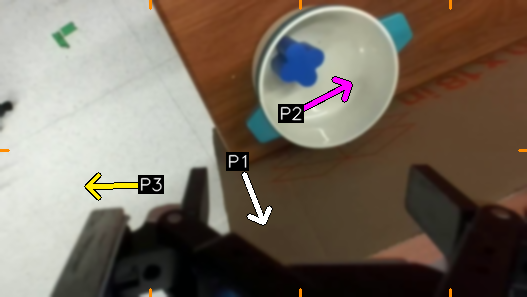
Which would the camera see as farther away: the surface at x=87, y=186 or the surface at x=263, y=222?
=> surface at x=87, y=186
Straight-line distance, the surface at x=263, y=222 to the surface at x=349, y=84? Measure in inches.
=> 6.4
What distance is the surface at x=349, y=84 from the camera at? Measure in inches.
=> 14.7
